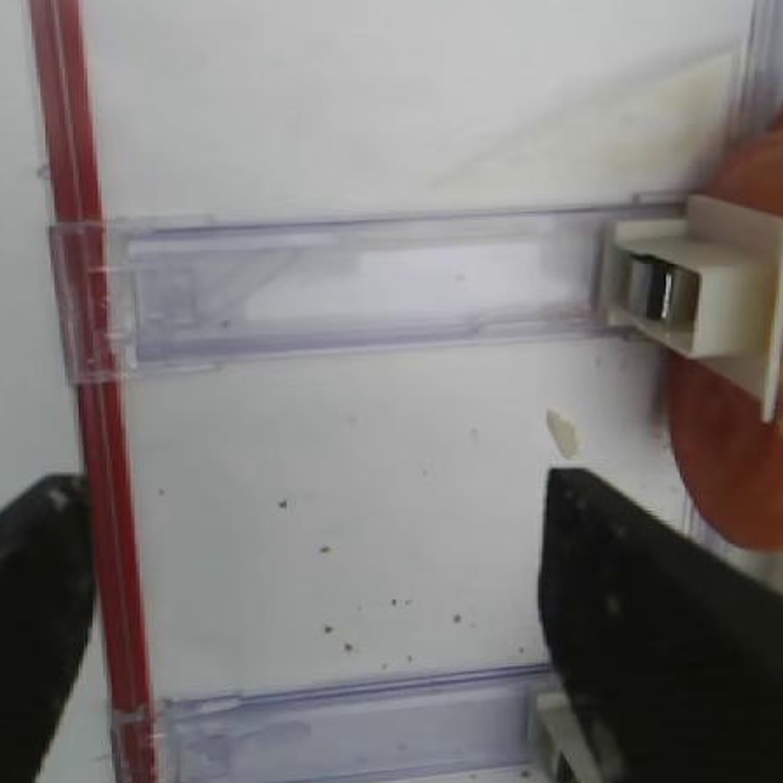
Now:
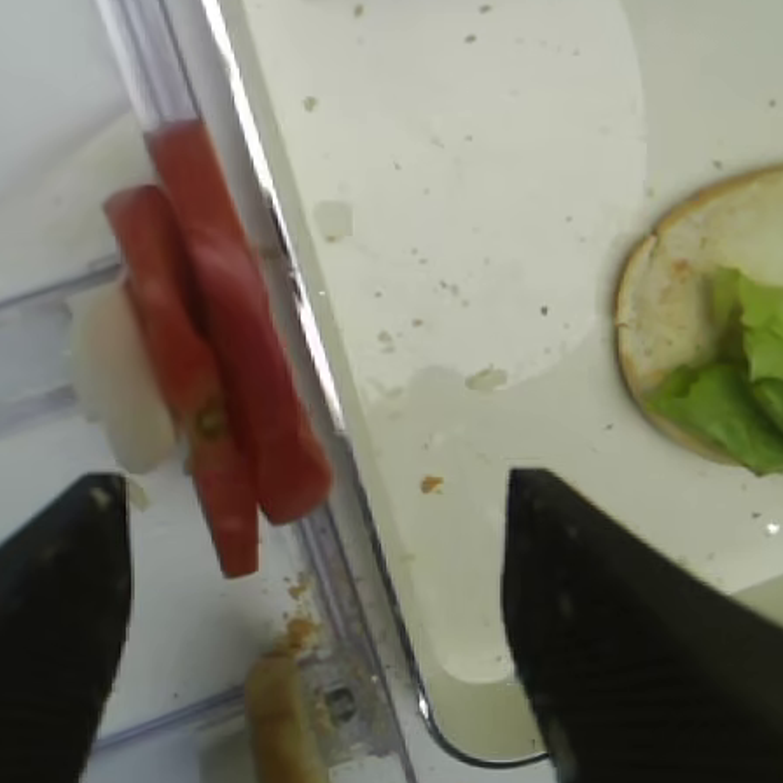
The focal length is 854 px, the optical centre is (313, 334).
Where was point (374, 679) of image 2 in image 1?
hidden
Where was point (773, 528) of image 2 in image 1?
out of view
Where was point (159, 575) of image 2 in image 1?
hidden
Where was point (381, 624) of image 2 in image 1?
hidden
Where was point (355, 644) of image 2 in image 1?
hidden
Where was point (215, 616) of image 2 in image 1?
hidden
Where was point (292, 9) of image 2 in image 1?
out of view
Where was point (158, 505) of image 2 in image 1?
[586, 454]
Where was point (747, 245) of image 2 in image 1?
out of view
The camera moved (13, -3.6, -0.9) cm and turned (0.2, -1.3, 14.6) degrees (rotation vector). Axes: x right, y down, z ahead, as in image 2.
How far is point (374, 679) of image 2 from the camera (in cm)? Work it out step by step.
Same point in image 1: hidden, so can't triangulate
Depth by eye ≈ 26.8 cm
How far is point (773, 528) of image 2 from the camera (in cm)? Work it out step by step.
Same point in image 1: out of view, so can't triangulate
Depth by eye ≈ 27.8 cm
